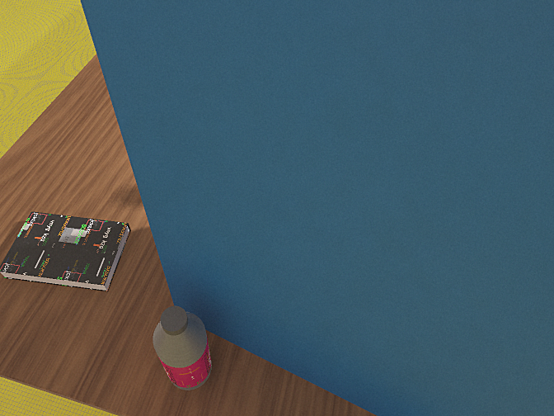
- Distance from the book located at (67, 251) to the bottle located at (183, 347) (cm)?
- 33.4 cm
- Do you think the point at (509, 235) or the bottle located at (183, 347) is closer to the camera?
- the point at (509, 235)
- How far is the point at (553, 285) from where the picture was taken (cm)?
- 26.0 cm
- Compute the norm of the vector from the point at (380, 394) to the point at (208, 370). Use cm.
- 23.2 cm
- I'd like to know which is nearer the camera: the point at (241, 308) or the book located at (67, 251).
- the point at (241, 308)
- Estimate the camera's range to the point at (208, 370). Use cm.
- 56.5 cm
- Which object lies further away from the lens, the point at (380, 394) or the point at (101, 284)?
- the point at (101, 284)
